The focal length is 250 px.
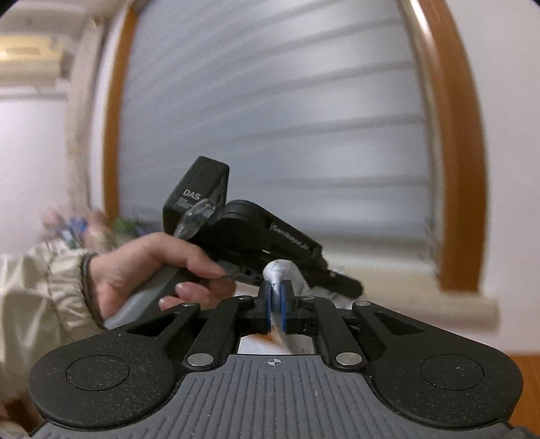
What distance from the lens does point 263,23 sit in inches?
22.41

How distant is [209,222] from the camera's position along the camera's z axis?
20.4 centimetres

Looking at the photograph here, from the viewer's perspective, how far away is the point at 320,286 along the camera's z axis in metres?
0.272

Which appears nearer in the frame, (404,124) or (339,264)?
(404,124)

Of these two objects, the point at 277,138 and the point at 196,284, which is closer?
the point at 196,284

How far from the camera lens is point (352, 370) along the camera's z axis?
2.11 inches

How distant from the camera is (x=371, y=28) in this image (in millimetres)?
422

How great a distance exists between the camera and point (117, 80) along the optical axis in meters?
1.055

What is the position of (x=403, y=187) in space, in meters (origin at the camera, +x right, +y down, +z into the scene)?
(0.258, -0.078, 0.463)

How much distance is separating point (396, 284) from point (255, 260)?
0.307 m

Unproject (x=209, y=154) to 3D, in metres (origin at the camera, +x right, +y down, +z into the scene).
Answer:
(-0.207, -0.223, 0.741)

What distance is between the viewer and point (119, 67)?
1.044 meters

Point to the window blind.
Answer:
(287, 118)

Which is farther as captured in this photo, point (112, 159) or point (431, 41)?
point (112, 159)

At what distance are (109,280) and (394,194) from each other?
0.498m

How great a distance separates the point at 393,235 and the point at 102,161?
4.579ft

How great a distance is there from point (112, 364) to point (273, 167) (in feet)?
1.984

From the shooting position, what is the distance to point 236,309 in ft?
0.286
